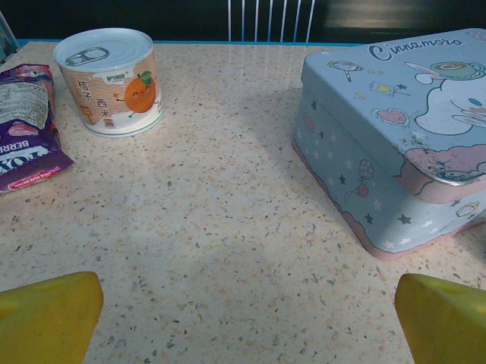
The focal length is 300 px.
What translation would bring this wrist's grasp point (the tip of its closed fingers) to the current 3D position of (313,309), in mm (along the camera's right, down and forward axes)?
(37, 36, 68)

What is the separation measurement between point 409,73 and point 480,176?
0.298 ft

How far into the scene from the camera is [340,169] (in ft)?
0.630

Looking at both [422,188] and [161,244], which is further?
[161,244]

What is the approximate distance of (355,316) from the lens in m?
0.159

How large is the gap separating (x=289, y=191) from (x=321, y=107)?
0.063 meters

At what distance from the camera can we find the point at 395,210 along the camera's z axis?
15.4cm

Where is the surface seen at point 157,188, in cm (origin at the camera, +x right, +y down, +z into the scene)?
(-6.3, 0.5, 21.9)

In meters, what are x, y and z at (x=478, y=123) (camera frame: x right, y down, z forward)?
(0.124, -0.030, 0.154)

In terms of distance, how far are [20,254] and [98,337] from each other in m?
0.078

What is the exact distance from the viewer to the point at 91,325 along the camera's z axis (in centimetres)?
8.9

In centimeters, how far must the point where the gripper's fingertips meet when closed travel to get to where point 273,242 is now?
9.8

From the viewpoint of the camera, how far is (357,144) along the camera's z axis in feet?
0.552

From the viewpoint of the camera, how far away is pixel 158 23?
0.411 metres

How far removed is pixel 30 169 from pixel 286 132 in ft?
0.653

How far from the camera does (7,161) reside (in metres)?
0.195

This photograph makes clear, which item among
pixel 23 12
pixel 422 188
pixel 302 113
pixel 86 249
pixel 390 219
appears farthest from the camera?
pixel 23 12

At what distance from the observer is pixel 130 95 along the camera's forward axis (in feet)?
0.770

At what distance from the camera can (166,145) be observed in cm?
25.0

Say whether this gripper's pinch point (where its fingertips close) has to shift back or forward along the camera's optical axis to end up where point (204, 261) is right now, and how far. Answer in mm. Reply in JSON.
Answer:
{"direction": "forward", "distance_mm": 87}

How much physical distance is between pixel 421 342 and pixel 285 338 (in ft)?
0.277

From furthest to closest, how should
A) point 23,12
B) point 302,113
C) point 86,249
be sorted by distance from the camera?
point 23,12, point 302,113, point 86,249

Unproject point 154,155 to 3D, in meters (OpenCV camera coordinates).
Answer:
(-0.072, -0.021, 0.242)

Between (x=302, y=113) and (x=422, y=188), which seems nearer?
(x=422, y=188)

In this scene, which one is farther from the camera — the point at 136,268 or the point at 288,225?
the point at 288,225

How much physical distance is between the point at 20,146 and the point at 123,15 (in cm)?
28.7

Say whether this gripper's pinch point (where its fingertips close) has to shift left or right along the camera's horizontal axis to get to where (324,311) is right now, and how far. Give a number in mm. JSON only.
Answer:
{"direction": "right", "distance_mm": 43}
